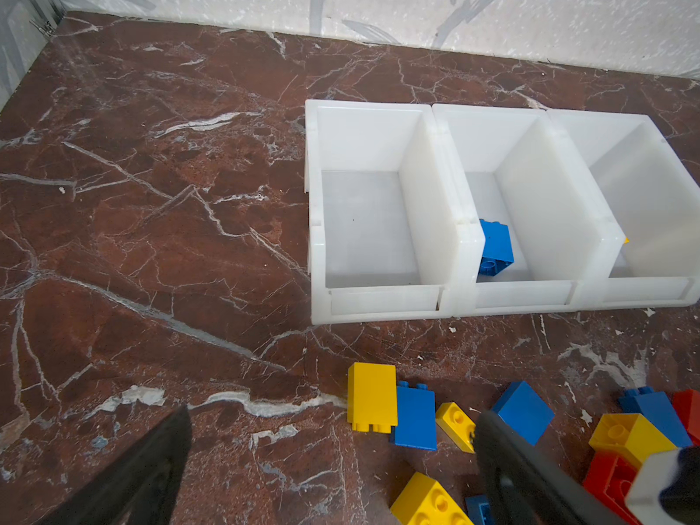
What side-to-side motion aligns the claw with the yellow brick near [371, 379] (m)? Leave out the unit. Positive means right.
Answer: 0.031
Alignment to the blue brick near [415, 432], two components please: lateral and vertical. Report lengths in m. Leave out the unit. Count right and down as positive.
Answer: (0.064, 0.118)
Distance between end-effector fingertips and the blue lego near [520, 407] (m)? Leave out the unit.
Answer: 0.216
Tell me the sideways distance I'd have to cover to line up with the red lego near [610, 476]. Report lengths in m. Leave out the unit. Count right as positive.
Answer: 0.206
